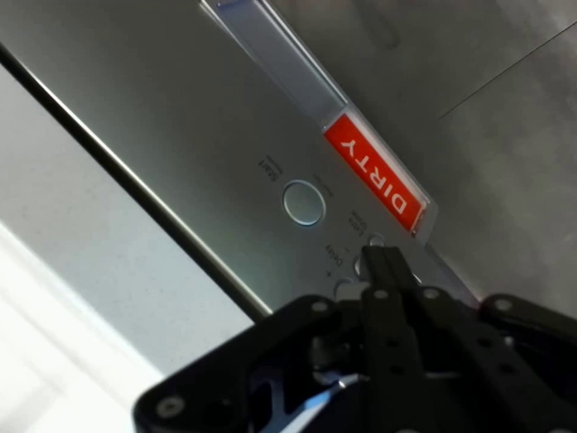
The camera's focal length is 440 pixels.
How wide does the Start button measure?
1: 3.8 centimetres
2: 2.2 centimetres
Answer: 2: 2.2 centimetres
